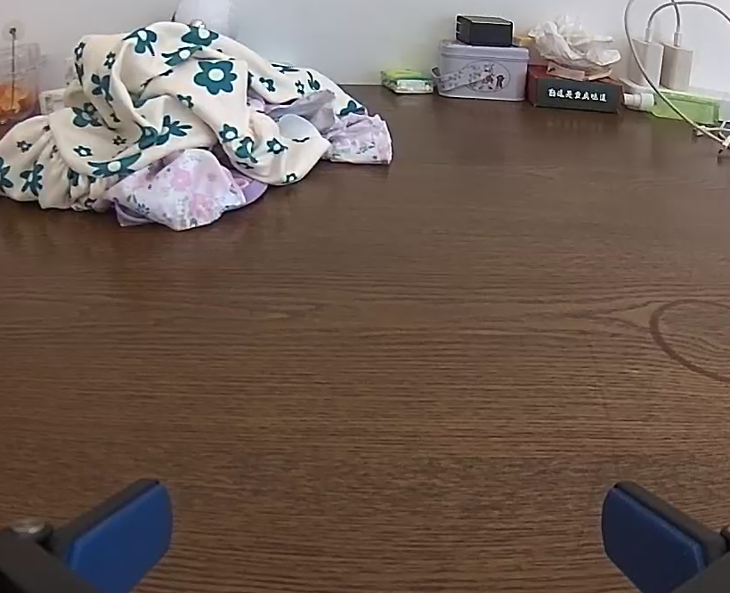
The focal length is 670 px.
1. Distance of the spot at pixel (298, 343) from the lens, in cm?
30.5 cm or so.
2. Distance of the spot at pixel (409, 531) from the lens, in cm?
20.7 cm or so.
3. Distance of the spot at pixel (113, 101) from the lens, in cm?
42.4 cm or so.
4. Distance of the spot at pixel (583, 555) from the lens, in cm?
19.5 cm or so.
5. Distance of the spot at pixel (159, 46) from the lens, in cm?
43.8 cm or so.
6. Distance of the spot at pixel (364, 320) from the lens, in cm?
32.2 cm or so.
